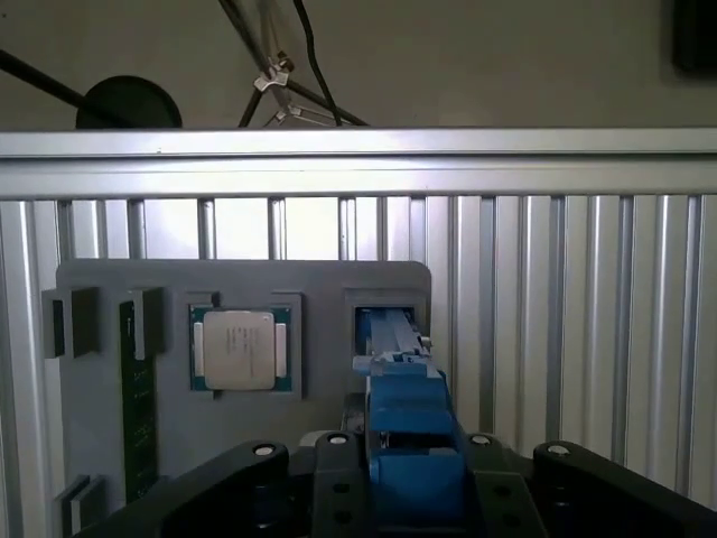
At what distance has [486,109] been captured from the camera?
1030mm

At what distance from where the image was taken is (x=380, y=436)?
0.114 metres

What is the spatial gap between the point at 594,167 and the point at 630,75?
1026 mm

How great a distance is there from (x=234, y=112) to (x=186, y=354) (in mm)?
885

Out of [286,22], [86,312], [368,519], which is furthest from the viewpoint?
[286,22]

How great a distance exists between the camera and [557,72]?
3.399ft

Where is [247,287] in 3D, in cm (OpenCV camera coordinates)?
(-6.0, 0.7, 23.9)

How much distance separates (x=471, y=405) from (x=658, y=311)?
12.3 cm

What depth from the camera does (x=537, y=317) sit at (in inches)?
10.02

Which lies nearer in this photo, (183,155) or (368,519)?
(368,519)

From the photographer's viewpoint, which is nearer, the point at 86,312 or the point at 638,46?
the point at 86,312

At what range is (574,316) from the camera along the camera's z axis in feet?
0.837

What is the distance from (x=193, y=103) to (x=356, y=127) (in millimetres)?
888

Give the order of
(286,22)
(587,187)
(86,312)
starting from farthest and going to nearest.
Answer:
(286,22)
(587,187)
(86,312)

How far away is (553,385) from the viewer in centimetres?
25.6

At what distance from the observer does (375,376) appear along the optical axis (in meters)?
0.133

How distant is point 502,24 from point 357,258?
1031mm

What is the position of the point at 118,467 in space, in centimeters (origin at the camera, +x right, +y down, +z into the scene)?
(-12.6, 10.1, 23.1)

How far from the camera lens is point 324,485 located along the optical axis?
92mm

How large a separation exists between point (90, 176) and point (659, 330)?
33.7cm

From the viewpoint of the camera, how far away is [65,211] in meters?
0.249

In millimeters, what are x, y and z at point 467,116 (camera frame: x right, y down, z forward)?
(255, -370, 1029)

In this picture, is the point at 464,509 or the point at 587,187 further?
the point at 587,187
